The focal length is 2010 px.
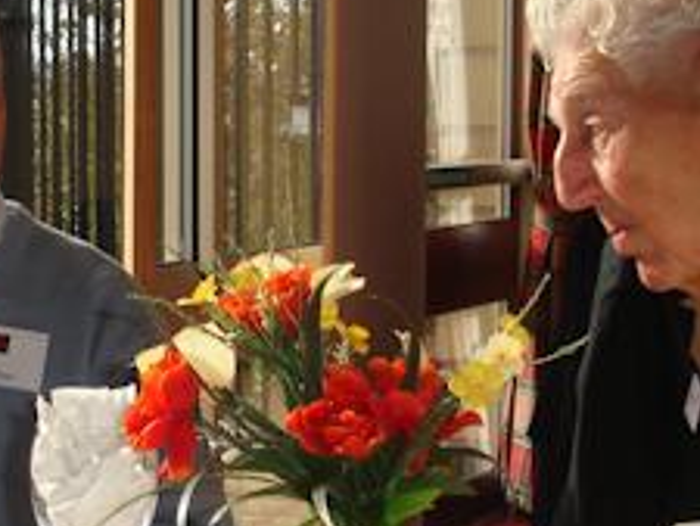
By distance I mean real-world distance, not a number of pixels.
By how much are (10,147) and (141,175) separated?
368 millimetres

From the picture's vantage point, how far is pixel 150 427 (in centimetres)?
131

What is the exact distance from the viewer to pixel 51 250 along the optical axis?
2.52 m

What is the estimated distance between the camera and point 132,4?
161 inches

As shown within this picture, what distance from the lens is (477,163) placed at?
653 centimetres

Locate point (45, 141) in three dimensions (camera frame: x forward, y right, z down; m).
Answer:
(4.44, -0.67, -0.27)

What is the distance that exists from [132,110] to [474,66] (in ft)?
9.11

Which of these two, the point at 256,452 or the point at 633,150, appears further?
the point at 633,150

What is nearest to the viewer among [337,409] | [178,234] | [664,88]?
[337,409]

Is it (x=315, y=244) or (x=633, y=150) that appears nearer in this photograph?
(x=633, y=150)

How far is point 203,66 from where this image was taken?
5.10m

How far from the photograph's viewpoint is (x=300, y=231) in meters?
5.61

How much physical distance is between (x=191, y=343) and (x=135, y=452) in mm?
160

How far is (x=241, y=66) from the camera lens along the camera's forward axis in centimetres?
524

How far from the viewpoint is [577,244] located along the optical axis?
605 centimetres

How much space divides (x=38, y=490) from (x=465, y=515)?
483 cm

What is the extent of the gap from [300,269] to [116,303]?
1193mm

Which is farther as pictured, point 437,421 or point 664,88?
point 664,88

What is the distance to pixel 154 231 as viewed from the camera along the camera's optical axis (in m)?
4.20

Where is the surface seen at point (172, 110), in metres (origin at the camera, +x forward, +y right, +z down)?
(5.08, -0.45, -0.38)

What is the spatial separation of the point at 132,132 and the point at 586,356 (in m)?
1.13

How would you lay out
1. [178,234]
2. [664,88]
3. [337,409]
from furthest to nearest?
[178,234]
[664,88]
[337,409]

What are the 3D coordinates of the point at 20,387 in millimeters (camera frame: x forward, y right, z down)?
(2378, -393, 148)
